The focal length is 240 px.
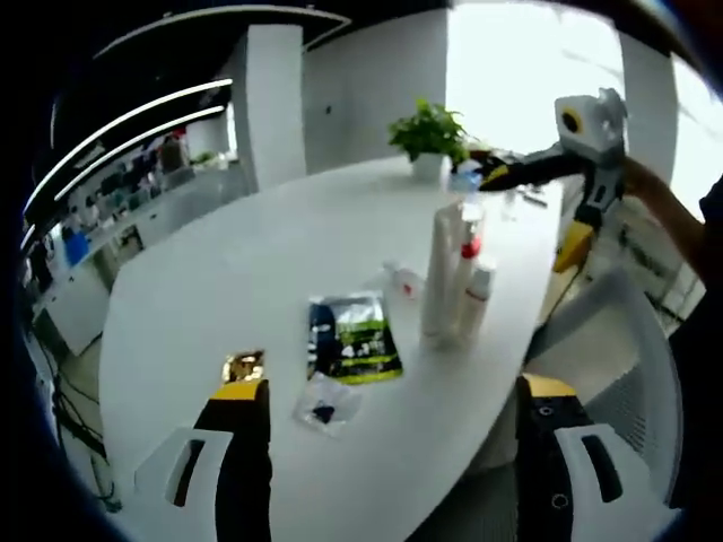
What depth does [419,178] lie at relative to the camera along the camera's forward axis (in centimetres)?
99.1

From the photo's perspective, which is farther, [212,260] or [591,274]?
[591,274]

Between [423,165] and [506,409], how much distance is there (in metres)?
0.944

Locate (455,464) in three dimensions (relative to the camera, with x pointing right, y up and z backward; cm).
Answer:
(7.0, -18.4, -17.6)

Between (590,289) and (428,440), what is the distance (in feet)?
0.907

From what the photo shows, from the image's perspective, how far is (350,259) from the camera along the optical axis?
1.546ft

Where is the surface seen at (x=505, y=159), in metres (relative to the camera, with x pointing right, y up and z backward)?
(0.701, 0.687, -1.145)

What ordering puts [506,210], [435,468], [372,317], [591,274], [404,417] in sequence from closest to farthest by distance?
[435,468] → [404,417] → [372,317] → [506,210] → [591,274]

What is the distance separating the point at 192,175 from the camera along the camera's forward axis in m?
2.346

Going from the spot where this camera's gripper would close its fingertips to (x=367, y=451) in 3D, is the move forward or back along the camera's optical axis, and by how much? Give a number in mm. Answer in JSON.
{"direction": "forward", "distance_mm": 70}

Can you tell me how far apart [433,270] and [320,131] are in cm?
324.7

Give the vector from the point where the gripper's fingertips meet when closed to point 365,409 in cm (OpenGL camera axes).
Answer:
(-1.8, -9.3, -10.9)

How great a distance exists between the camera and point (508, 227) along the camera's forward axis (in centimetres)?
59.8

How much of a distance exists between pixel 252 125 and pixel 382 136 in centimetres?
146.1

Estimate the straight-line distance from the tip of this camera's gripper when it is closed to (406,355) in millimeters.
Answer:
176

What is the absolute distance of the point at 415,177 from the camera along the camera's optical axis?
1017 mm

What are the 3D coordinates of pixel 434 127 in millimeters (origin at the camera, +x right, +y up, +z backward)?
(201, 613, -821)

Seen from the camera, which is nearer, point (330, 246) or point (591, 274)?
point (330, 246)

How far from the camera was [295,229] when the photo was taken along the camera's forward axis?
59.7 centimetres

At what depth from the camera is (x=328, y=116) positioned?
2495 millimetres

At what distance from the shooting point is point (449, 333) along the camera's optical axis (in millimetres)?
306

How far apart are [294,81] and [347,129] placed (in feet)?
3.058

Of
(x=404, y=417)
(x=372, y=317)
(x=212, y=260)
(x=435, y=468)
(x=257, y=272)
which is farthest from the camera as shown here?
(x=212, y=260)

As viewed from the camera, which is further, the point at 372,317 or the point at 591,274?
the point at 591,274

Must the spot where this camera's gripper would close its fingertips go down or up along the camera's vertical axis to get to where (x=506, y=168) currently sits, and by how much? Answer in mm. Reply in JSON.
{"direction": "up", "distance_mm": 184}

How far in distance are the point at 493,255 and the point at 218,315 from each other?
551mm

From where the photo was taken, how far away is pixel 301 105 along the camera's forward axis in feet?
7.066
